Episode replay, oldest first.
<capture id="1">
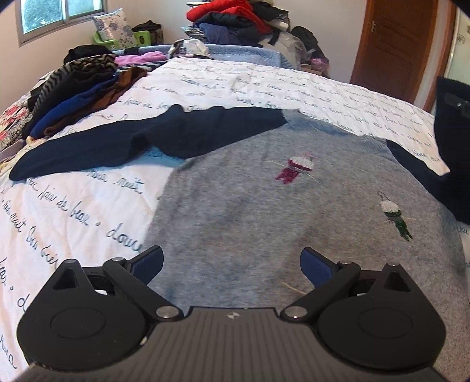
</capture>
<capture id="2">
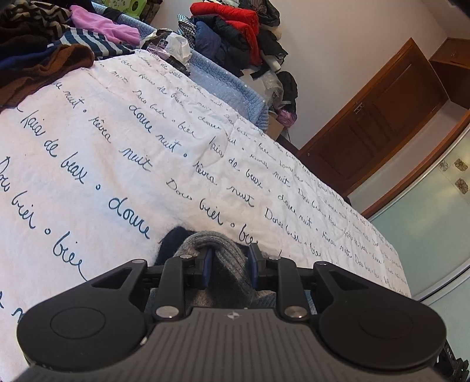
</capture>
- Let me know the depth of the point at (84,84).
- About 22.9 cm
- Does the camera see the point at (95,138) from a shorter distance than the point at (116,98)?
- Yes
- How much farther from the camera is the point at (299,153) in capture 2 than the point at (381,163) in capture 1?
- 208.2 cm
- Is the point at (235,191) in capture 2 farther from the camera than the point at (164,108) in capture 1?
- No
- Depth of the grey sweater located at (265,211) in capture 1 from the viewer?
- About 24.1 cm
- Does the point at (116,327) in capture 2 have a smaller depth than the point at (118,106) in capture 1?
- Yes
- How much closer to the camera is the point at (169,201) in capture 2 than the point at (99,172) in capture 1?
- 4.7 cm
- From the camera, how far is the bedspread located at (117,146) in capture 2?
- About 22.0 cm
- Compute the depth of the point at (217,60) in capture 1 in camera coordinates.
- About 68.0 cm
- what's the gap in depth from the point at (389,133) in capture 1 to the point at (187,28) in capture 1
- About 100.4 cm
